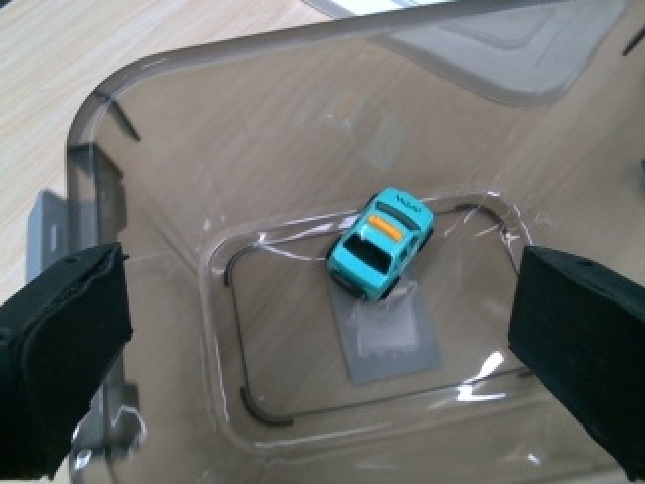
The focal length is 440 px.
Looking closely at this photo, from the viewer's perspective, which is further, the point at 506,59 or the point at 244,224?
the point at 244,224

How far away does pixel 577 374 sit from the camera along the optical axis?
8.3 centimetres

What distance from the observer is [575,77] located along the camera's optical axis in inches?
8.60

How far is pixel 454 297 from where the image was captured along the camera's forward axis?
26.1 cm

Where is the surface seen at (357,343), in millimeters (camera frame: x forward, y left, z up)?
(246, -19, -57)

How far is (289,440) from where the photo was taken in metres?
0.227

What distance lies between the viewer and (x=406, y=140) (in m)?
0.234

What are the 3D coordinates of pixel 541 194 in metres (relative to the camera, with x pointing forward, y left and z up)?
(0.290, -0.137, 0.030)

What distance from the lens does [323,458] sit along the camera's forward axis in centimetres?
22.6

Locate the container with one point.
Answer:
(156,190)

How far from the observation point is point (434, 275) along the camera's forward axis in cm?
26.5

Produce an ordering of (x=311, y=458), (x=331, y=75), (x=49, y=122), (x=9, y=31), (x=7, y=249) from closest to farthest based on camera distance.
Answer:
(x=331, y=75) → (x=311, y=458) → (x=7, y=249) → (x=49, y=122) → (x=9, y=31)

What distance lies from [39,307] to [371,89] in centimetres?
16.2

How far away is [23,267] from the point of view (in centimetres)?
25.1

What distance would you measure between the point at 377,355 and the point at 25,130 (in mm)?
283

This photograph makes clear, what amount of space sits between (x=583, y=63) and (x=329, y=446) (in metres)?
0.221

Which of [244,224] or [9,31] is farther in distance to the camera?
[9,31]

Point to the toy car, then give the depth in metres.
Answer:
(377,243), 0.239 metres

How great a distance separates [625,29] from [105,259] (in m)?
0.216
